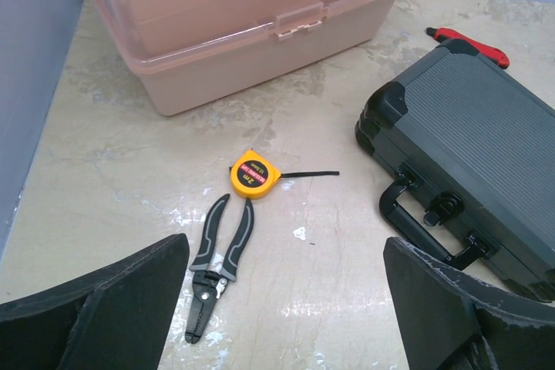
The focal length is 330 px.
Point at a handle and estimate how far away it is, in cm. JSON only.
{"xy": [229, 270], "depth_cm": 38.7}
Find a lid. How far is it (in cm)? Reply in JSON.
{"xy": [167, 32], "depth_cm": 34.9}
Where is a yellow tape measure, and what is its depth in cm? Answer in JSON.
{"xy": [256, 175], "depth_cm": 43.3}
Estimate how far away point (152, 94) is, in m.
0.413
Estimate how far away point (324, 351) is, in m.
0.375
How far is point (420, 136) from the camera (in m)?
0.399
